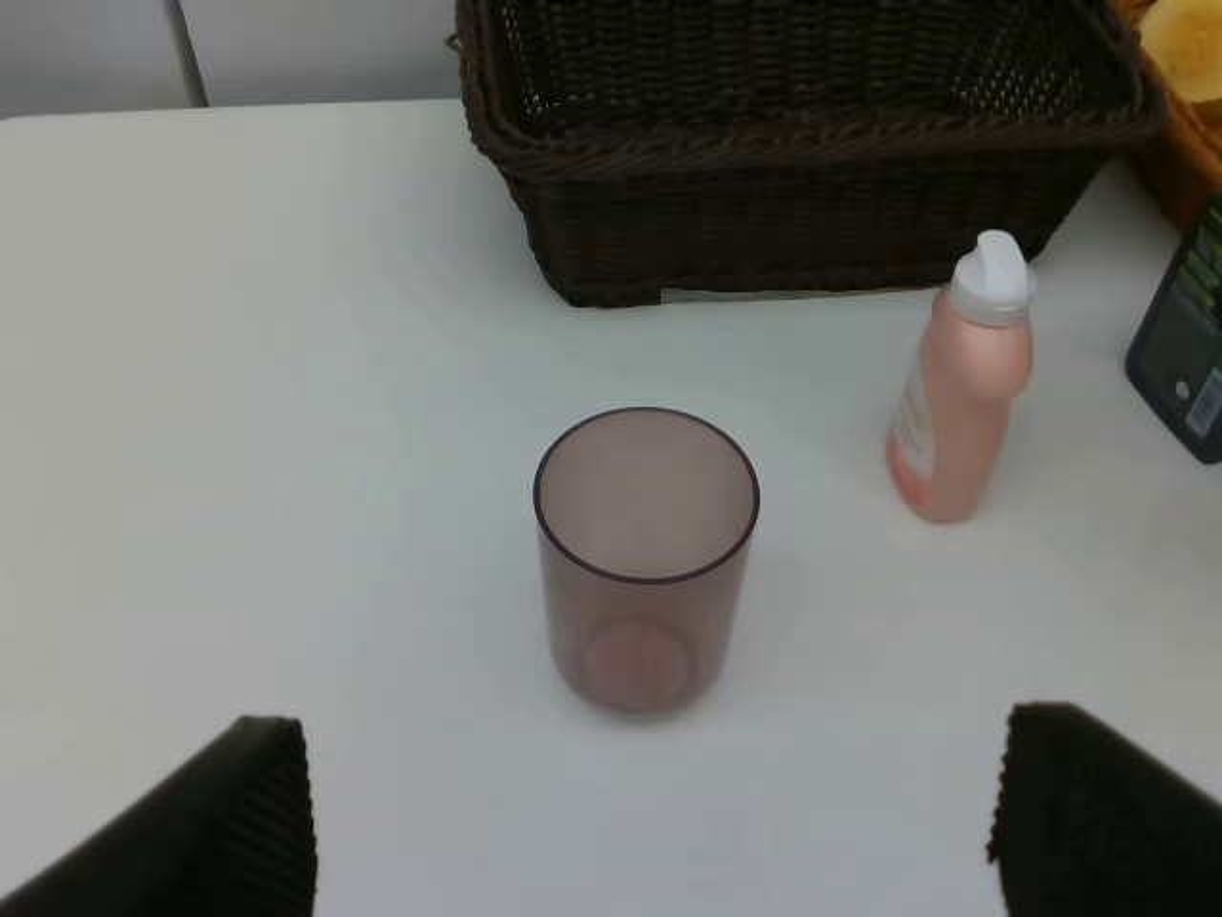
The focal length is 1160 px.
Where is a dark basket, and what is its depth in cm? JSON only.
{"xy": [802, 237], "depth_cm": 52.3}
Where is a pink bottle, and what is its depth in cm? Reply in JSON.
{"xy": [959, 392], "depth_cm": 42.5}
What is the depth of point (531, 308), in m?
0.550
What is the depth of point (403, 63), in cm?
67.4
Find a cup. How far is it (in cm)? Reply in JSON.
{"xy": [648, 554], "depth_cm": 41.3}
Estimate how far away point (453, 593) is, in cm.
44.5
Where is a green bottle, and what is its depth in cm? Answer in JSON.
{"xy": [1188, 344], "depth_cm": 48.5}
